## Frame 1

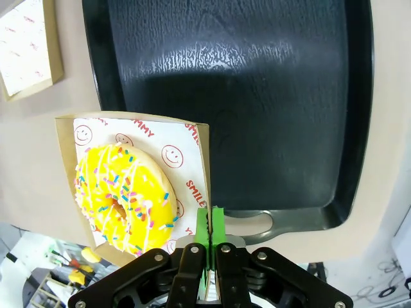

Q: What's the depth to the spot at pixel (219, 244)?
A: 0.10 m
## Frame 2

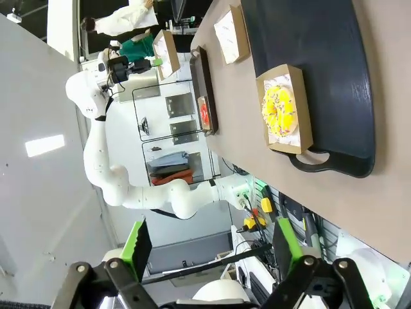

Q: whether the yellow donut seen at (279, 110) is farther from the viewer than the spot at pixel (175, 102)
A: no
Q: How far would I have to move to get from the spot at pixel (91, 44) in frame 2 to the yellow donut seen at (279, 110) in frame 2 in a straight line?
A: 4.97 m
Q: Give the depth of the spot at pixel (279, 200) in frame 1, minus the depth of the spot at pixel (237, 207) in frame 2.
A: -0.85 m
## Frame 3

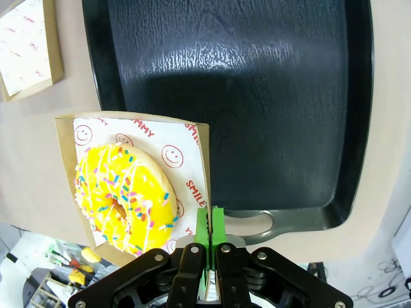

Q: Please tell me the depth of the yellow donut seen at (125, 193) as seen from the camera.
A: 0.15 m
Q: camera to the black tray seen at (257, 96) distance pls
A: 0.23 m
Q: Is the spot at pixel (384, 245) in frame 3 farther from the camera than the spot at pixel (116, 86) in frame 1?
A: yes
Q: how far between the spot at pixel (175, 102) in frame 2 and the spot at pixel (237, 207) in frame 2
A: 3.57 m
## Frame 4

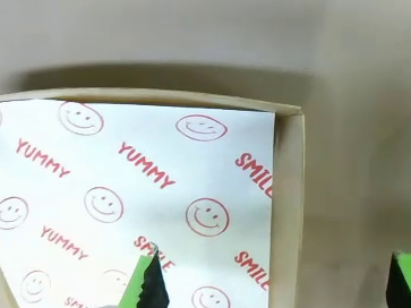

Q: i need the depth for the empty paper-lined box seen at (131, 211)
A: 0.17 m
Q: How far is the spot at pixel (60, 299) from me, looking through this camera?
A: 0.19 m
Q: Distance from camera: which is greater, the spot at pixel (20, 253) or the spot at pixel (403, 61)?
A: the spot at pixel (20, 253)
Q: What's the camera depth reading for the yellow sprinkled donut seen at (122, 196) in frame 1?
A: 0.15 m
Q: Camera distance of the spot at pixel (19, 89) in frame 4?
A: 0.17 m
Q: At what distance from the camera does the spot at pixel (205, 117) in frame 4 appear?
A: 0.14 m
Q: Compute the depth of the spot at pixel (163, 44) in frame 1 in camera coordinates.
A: 0.22 m
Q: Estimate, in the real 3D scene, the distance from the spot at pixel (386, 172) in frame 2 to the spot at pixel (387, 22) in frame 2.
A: 0.17 m
